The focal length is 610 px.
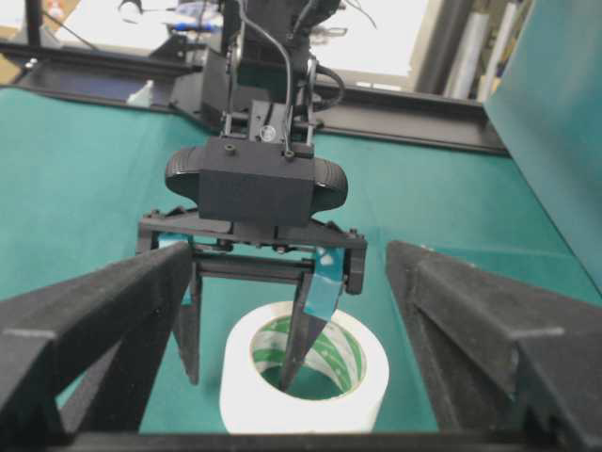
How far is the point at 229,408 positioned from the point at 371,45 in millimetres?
1113

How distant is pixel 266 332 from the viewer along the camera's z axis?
400 millimetres

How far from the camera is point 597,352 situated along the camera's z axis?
79 millimetres

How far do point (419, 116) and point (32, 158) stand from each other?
540 mm

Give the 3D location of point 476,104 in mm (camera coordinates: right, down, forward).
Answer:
(277, -202, 944)

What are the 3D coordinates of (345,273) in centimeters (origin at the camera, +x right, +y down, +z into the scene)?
(2.7, 2.2, 34.5)

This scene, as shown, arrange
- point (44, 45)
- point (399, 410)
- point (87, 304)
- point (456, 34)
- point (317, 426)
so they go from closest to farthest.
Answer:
point (87, 304) → point (317, 426) → point (399, 410) → point (44, 45) → point (456, 34)

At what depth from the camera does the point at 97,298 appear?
10.0cm

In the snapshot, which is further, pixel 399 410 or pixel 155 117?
pixel 155 117

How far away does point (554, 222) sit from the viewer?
0.706 m

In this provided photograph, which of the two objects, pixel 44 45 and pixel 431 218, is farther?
pixel 44 45

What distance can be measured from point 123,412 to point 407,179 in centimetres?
64.8

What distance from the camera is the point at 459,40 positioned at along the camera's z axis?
2.838 m

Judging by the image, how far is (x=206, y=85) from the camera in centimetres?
76.8

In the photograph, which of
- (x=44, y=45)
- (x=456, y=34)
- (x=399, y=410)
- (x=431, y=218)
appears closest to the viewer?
(x=399, y=410)

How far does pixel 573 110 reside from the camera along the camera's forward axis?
2.306 ft

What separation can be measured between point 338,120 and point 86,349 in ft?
2.545

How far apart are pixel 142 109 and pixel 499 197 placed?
454mm

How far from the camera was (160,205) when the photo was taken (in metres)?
0.599

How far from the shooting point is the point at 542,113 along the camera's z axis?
0.771m

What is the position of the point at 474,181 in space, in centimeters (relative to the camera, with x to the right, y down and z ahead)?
(22.3, -6.8, 77.0)

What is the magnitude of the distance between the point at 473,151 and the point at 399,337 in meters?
0.421

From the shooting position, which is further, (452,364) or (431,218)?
(431,218)
